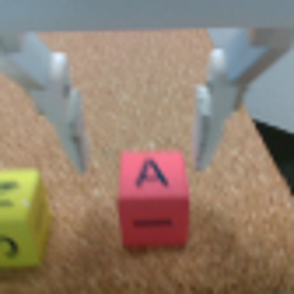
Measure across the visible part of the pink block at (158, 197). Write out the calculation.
Physical size ≈ 3.0 cm
Edge pixels: (120, 197), (187, 197)
Size in the image = 187 - 120 = 67 px
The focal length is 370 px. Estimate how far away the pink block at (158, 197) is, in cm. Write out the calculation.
Depth = focal length × physical size / size in the image = 370 × 3.0 / 67 = 16.6 cm
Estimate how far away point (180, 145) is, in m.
0.253
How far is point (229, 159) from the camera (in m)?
0.237
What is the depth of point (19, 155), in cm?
24.3
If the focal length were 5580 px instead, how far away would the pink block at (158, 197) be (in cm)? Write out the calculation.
Depth = focal length × physical size / size in the image = 5580 × 3.0 / 67 = 249.9 cm
